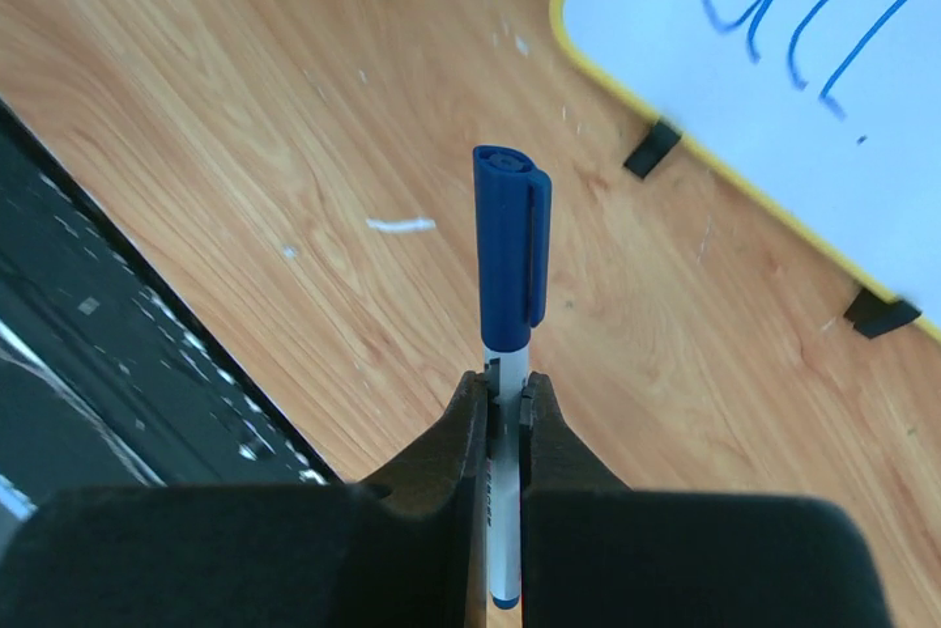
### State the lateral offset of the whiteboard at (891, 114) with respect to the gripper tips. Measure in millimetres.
146 right

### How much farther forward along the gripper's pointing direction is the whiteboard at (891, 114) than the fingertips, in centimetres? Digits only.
11.9

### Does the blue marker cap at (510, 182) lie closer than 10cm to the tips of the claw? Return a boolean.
True

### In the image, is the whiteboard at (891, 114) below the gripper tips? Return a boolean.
False

